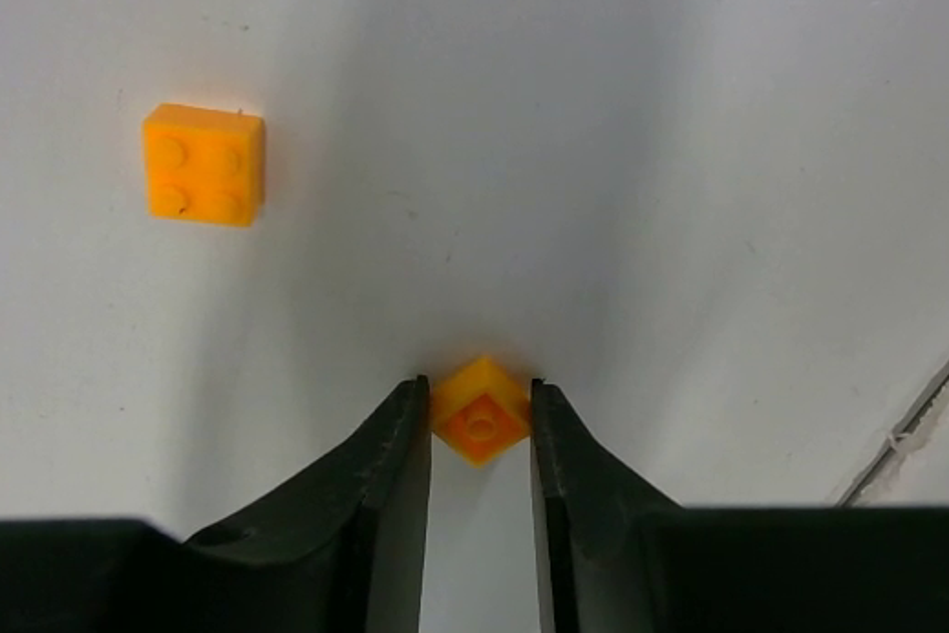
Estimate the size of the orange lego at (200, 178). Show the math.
Real size ≈ 1.8 cm
Endpoints: (196, 221), (208, 110)
Size in pixels = √((208 − 196)² + (221 − 110)²) = 112 px
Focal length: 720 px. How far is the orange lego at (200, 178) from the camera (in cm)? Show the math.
Distance from the camera = focal length × real size ÷ size in pixels = 720 × 1.8 ÷ 112 = 11.6 cm
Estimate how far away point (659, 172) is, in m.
0.13
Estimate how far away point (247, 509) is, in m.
0.08
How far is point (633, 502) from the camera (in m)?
0.08
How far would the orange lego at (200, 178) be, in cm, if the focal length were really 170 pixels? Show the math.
Distance from the camera = focal length × real size ÷ size in pixels = 170 × 1.8 ÷ 112 = 2.7 cm
